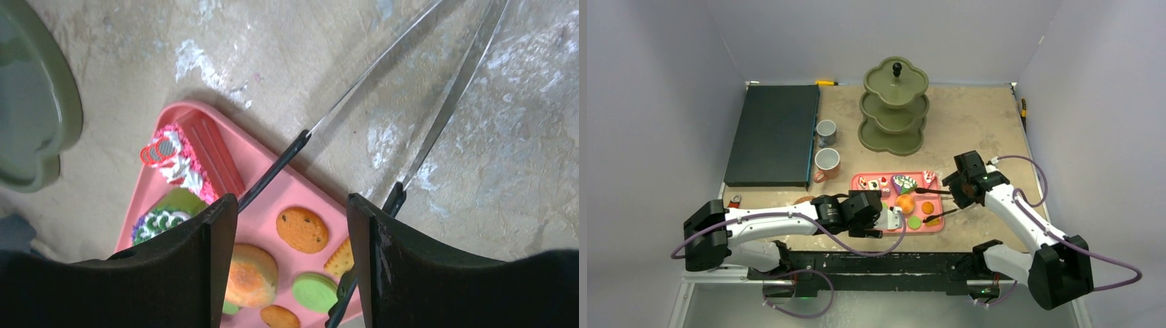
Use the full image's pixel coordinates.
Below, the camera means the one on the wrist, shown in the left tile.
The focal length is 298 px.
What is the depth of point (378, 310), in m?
0.094
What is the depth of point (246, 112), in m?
0.199
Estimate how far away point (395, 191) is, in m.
0.182
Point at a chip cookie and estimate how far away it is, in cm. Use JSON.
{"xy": [301, 228], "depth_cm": 22.5}
